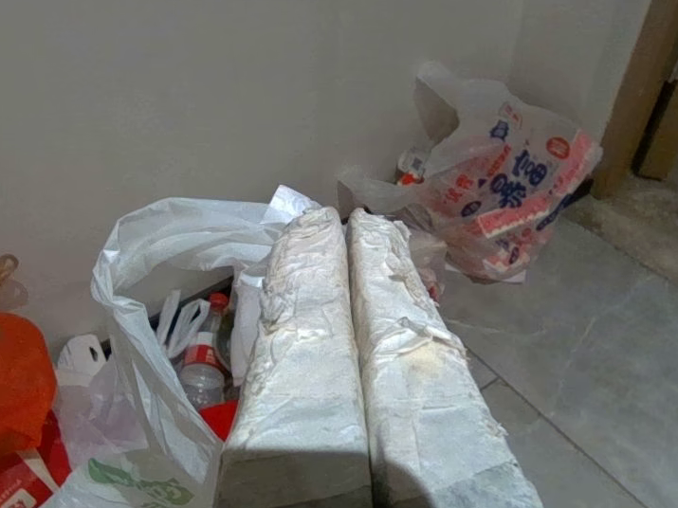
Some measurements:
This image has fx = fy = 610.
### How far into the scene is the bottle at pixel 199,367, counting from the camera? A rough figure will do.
852 mm.

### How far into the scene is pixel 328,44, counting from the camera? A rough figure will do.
850 mm.

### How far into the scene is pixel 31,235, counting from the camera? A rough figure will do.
723 mm.

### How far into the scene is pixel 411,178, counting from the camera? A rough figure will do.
1071 mm.

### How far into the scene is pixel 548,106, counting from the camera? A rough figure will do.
1107 mm.

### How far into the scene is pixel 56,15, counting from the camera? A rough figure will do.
605 mm.

